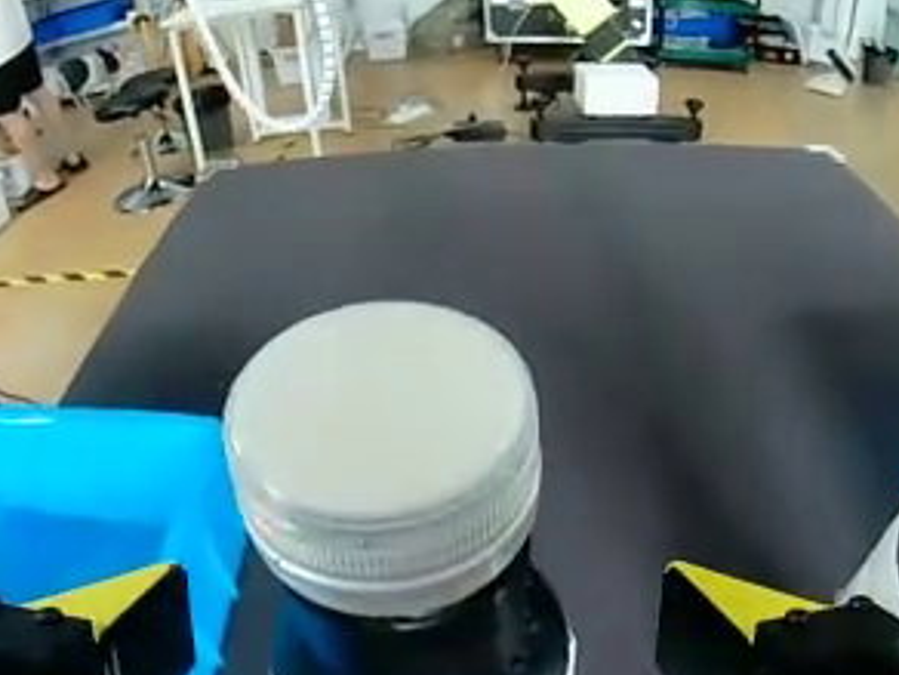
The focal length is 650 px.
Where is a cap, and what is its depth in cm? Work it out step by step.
Pixel: (383, 451)
Opposite edges: (229, 459), (540, 459)
Size in pixels = 540 - 229 = 311 px
True size ≈ 3.7 cm
Distance = focal length · true size / size in pixels = 650 · 3.7 / 311 = 7.7 cm
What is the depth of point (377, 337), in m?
0.086
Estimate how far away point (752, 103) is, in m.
2.963
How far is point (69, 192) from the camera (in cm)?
251.2
